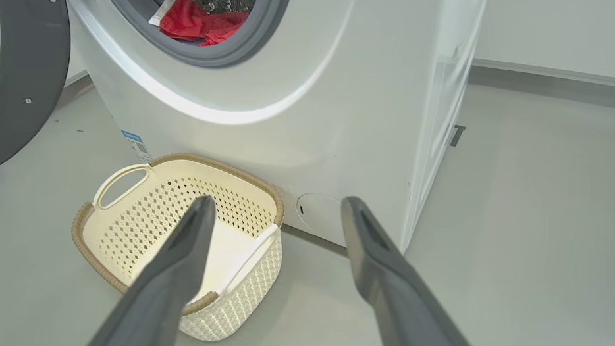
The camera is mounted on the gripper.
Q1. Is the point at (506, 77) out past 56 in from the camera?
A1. No.

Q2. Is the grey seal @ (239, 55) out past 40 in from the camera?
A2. No.

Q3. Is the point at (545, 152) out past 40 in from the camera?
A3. No.

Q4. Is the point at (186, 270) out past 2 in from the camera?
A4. Yes.

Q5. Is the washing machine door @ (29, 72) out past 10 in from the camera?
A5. Yes.

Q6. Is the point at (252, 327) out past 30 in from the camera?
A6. No.

